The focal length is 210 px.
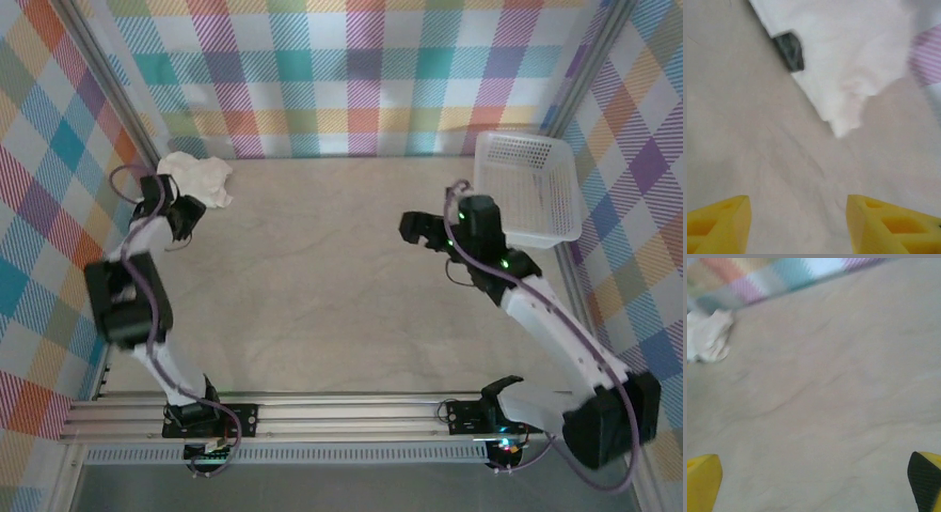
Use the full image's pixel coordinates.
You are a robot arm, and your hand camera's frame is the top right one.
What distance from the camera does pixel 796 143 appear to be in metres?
0.21

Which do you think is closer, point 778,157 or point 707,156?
point 707,156

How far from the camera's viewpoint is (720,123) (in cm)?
16.5

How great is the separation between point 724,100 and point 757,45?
0.06m

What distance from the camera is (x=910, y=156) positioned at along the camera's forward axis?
0.32 metres

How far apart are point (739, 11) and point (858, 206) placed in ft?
0.62

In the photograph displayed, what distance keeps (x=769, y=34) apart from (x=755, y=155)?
116 millimetres

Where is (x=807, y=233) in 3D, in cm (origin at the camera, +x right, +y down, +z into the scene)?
(-0.7, 10.6, 20.6)

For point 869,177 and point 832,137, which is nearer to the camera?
point 832,137

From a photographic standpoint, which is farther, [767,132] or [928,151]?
[928,151]

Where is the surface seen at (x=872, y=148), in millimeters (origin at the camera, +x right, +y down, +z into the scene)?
(74, 28, 270)

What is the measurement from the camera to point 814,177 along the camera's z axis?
216 mm

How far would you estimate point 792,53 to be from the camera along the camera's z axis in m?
0.19

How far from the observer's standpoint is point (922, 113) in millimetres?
346

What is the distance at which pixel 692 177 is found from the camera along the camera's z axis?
151 mm

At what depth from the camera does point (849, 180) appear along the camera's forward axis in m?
0.24

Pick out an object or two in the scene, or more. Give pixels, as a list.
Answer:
- inside-out t-shirt (847, 53)

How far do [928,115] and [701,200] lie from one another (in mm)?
351
